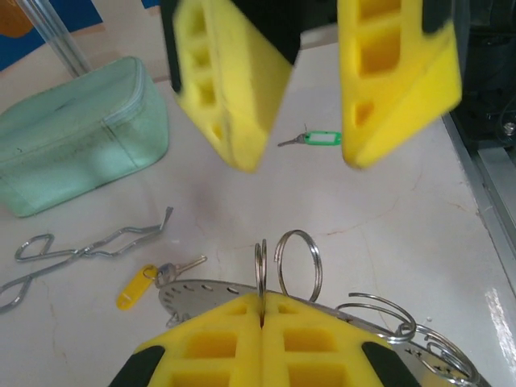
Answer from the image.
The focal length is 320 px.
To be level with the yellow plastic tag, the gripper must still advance 6.7 inches.
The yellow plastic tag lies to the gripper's left.
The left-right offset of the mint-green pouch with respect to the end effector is 8.4 inches to the left.
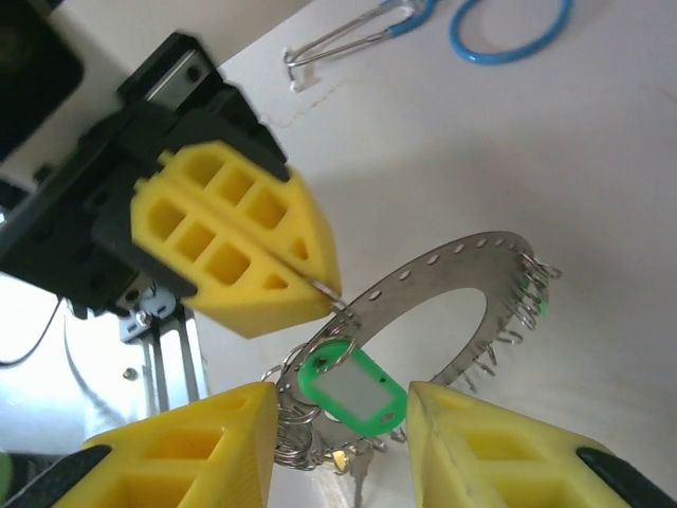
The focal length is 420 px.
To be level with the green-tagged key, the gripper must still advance 1.1 inches.
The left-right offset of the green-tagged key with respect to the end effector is 0.4 inches to the right.
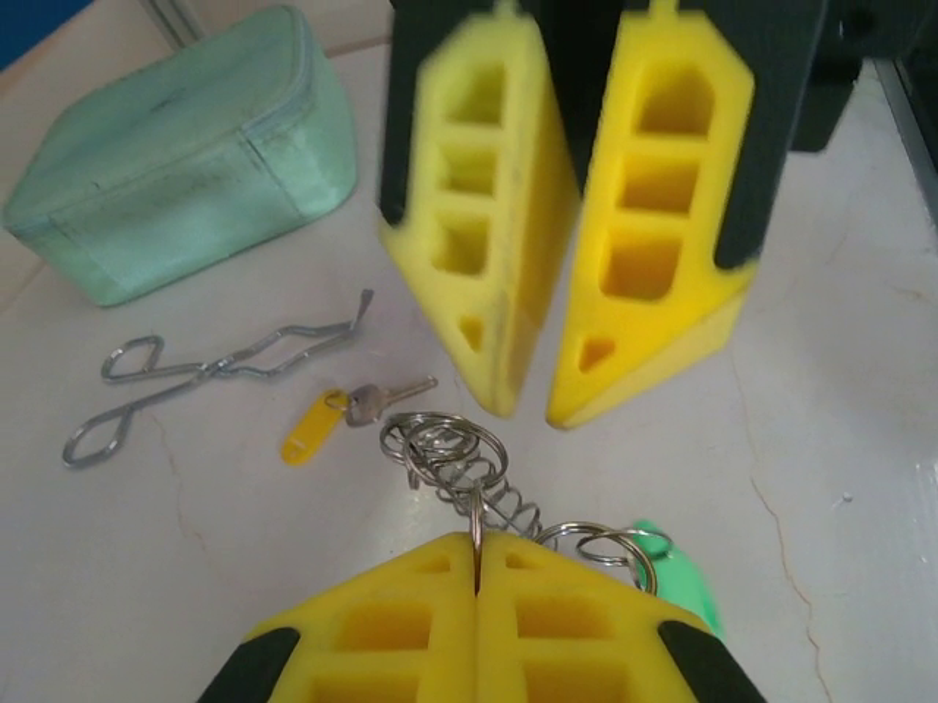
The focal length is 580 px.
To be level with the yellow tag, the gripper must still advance 7.4 inches.
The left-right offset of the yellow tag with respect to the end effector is 3.7 inches to the left.
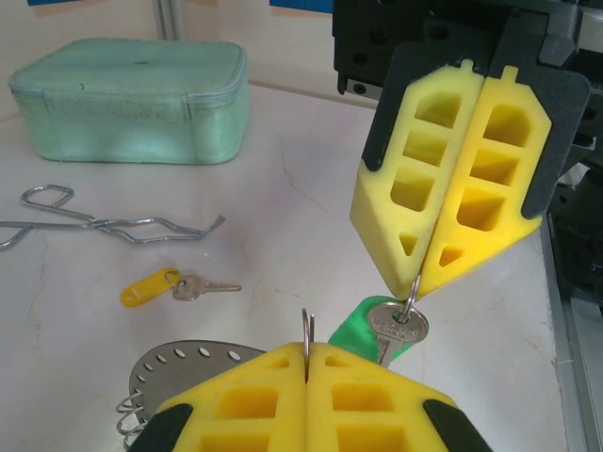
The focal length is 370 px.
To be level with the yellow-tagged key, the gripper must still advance 6.8 inches.
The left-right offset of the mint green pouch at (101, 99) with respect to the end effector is 8.9 inches to the left.
